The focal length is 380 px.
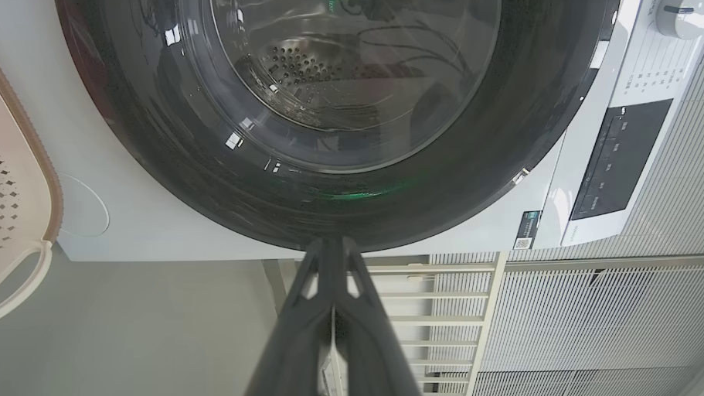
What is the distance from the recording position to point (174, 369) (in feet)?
2.89

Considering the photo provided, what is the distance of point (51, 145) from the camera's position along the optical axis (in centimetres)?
42.9

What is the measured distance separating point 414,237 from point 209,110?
0.891 ft

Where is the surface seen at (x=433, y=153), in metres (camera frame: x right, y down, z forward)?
(0.089, -0.048, 0.424)

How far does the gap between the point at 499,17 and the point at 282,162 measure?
0.26 meters

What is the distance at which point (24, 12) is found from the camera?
1.146 ft

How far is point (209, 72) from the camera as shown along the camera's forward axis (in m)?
0.41

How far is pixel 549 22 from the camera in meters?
0.34

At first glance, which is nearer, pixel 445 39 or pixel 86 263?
pixel 445 39

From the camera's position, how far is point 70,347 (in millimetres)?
567

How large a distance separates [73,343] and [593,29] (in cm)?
79.6

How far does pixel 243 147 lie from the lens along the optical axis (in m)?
0.42

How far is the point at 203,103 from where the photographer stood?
15.59 inches

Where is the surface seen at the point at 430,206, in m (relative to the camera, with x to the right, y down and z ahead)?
(0.089, 0.010, 0.436)

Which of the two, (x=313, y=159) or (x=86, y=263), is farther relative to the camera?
(x=86, y=263)

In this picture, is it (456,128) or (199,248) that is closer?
(456,128)

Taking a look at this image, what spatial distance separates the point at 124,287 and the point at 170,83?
52.9 centimetres

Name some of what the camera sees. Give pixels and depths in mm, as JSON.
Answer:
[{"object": "control dial", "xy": [682, 5], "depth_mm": 361}, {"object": "basket", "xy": [30, 179], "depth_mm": 387}, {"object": "door", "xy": [532, 109], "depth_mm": 381}]
